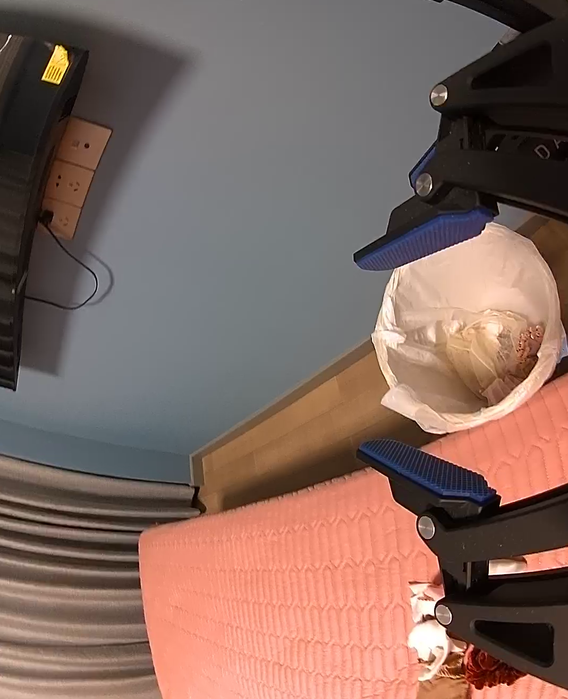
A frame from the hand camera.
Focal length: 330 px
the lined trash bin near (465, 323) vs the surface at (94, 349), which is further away Farther: the surface at (94, 349)
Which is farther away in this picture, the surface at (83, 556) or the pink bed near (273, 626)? I think the surface at (83, 556).
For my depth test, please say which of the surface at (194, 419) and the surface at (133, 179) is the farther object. The surface at (194, 419) is more distant.
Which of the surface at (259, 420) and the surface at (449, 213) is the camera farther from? The surface at (259, 420) is farther.
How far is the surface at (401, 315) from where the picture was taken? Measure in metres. 0.428 m.
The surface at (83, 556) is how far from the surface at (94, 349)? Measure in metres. Just about 0.993 m.
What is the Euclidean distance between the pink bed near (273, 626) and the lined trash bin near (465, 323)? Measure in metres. Just about 0.609 m.
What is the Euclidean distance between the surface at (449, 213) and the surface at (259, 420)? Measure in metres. Estimated: 1.354 m.
